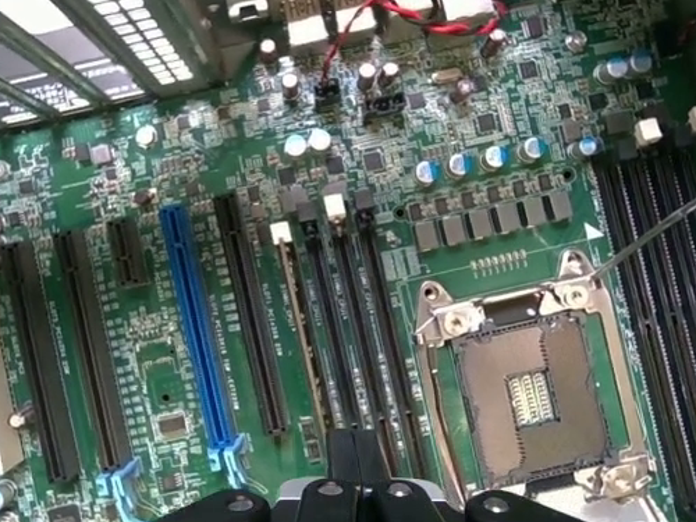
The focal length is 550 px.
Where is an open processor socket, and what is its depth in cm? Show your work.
Position in the image: (531, 389)
Opposite edges: (436, 423), (629, 382)
Apparent size = sqrt((629 - 436)**2 + (423 - 382)**2) = 197 px
True size ~ 7.6 cm
Depth = focal length * true size / apparent size = 550 * 7.6 / 197 = 21.2 cm
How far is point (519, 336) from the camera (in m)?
0.208
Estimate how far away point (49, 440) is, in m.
0.201
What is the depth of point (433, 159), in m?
0.212
